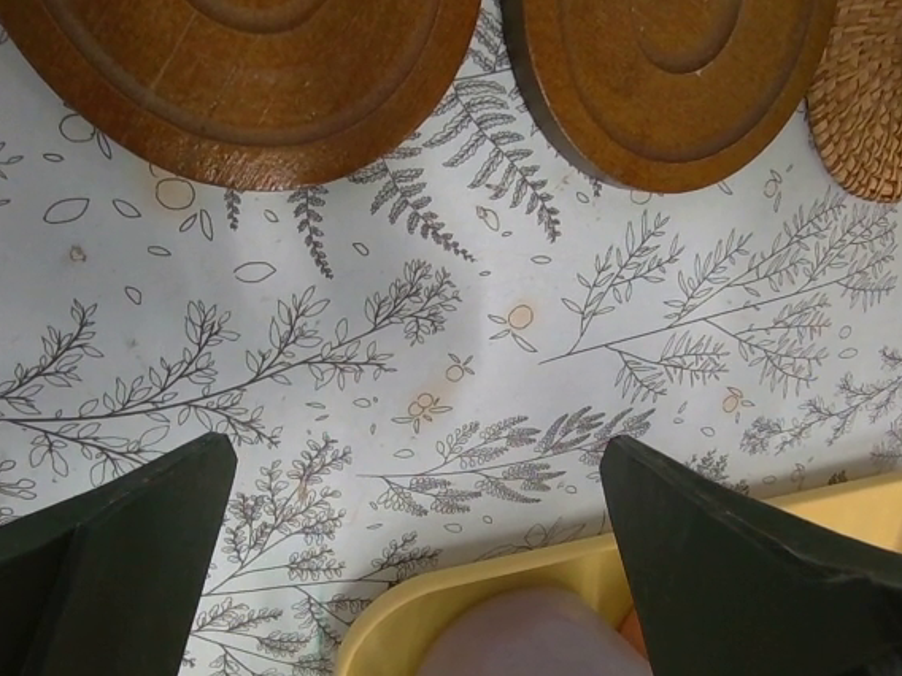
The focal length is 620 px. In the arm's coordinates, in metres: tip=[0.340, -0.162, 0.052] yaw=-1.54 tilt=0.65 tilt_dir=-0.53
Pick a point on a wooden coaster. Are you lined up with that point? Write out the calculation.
Wooden coaster: pixel (658, 83)
Where the gripper would land, going straight down: (364, 389)
Offset right in the picture: about 0.088 m
Offset up in the picture: about 0.087 m
Picture right, in the arm's axes = (cos(yaw), sin(yaw)) = (cos(-1.54), sin(-1.54)) = (0.031, -1.000)
Picture up, in the arm's axes = (-sin(yaw), cos(yaw)) = (1.000, 0.031)
Move = offset right * picture right + offset up * picture up = 0.088 * (0.031, -1.000) + 0.087 * (1.000, 0.031) = (0.090, -0.085) m
Target = tip + move = (0.340, -0.162) + (0.090, -0.085) = (0.430, -0.247) m
Length of the move = sqrt(0.090^2 + (-0.085)^2) = 0.124 m
Lined up (within 0.02 m)? 0.124 >= 0.02, so no
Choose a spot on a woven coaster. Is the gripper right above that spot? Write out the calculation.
Woven coaster: pixel (874, 127)
Where the gripper would land, going straight down: (364, 389)
Offset right in the picture: about 0.185 m
Offset up in the picture: about 0.077 m
Picture right, in the arm's axes = (cos(yaw), sin(yaw)) = (cos(-1.54), sin(-1.54)) = (0.031, -1.000)
Picture up, in the arm's axes = (-sin(yaw), cos(yaw)) = (1.000, 0.031)
Move = offset right * picture right + offset up * picture up = 0.185 * (0.031, -1.000) + 0.077 * (1.000, 0.031) = (0.083, -0.183) m
Target = tip + move = (0.340, -0.162) + (0.083, -0.183) = (0.423, -0.345) m
Length of the move = sqrt(0.083^2 + (-0.183)^2) = 0.201 m
Lined up (within 0.02 m)? 0.201 >= 0.02, so no
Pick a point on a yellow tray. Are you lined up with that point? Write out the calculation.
Yellow tray: pixel (888, 511)
Where the gripper would land, going straight down: (364, 389)
Offset right in the picture: about 0.267 m
Offset up in the picture: about -0.099 m
Picture right, in the arm's axes = (cos(yaw), sin(yaw)) = (cos(-1.54), sin(-1.54)) = (0.031, -1.000)
Picture up, in the arm's axes = (-sin(yaw), cos(yaw)) = (1.000, 0.031)
Move = offset right * picture right + offset up * picture up = 0.267 * (0.031, -1.000) + (-0.099) * (1.000, 0.031) = (-0.091, -0.270) m
Target = tip + move = (0.340, -0.162) + (-0.091, -0.270) = (0.249, -0.432) m
Length of the move = sqrt((-0.091)^2 + (-0.270)^2) = 0.285 m
Lined up (within 0.02 m)? 0.285 >= 0.02, so no
